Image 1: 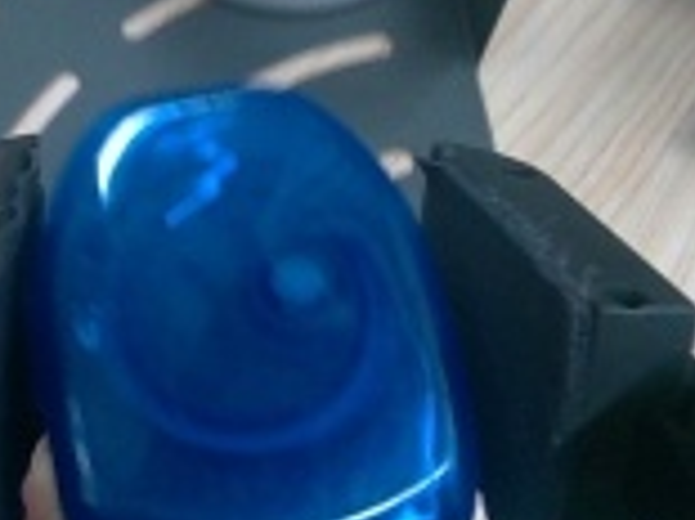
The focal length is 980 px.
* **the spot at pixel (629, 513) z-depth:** 87mm
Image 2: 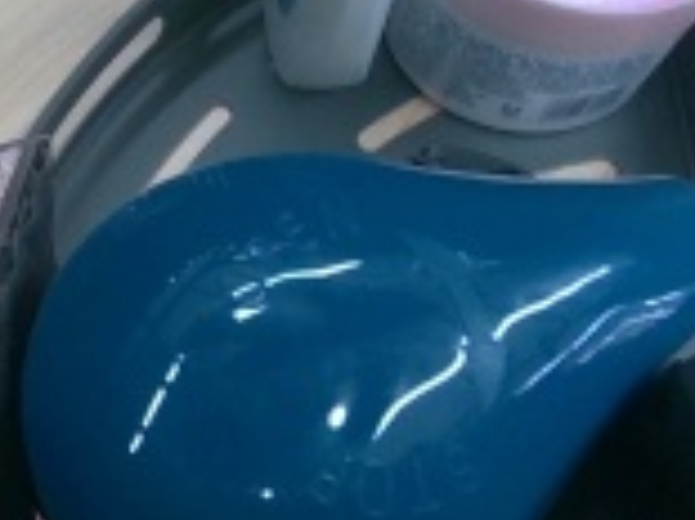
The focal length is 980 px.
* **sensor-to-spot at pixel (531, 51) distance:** 283mm
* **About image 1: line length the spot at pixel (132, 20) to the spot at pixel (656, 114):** 156mm
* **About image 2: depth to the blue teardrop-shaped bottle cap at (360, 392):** 76mm
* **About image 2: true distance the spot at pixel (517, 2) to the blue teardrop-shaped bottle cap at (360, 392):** 212mm
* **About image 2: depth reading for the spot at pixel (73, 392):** 77mm
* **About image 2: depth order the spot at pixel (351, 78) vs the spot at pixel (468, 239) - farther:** The spot at pixel (351, 78)
